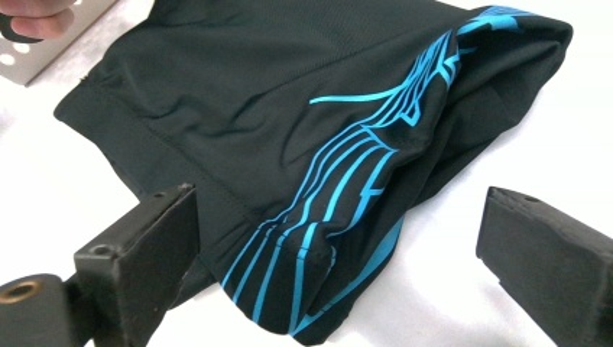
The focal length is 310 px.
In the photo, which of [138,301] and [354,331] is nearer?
[138,301]

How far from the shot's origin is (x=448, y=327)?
10.2cm

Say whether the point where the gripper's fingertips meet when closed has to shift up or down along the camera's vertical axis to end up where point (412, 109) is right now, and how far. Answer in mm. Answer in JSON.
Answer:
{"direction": "up", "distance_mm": 30}

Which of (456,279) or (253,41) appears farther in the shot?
(253,41)

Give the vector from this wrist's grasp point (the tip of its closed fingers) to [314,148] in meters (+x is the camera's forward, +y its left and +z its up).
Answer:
(0.011, 0.005, 0.019)

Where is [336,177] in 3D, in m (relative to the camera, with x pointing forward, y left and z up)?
(0.098, -0.010, -0.001)

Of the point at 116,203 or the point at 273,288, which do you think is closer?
the point at 273,288

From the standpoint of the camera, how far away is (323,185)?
0.323 ft

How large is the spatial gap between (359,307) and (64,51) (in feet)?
1.095

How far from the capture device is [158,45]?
16.8 centimetres

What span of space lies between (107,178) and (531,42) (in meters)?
0.221

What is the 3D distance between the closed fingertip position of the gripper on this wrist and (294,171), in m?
0.020

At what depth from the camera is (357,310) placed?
11.4 cm

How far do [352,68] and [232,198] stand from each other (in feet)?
0.244

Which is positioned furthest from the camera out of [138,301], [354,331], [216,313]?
[216,313]

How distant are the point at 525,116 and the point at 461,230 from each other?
5.3cm

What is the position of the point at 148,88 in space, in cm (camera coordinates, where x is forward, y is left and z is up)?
(16.9, 8.5, 4.6)

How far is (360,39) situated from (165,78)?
4.11 inches

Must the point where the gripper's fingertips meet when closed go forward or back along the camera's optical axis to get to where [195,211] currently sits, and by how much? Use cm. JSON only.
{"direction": "back", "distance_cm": 2.3}

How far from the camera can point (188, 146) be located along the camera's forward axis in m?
0.150

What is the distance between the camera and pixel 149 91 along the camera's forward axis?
16.8cm

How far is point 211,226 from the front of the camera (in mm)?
123

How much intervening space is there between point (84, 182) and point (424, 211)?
0.656 feet

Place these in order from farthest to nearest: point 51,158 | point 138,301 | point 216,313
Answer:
point 51,158 > point 216,313 > point 138,301

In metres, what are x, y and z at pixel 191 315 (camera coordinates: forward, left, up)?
(0.134, 0.049, -0.061)

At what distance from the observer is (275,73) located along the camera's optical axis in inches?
6.24

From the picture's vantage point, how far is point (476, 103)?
0.366 ft
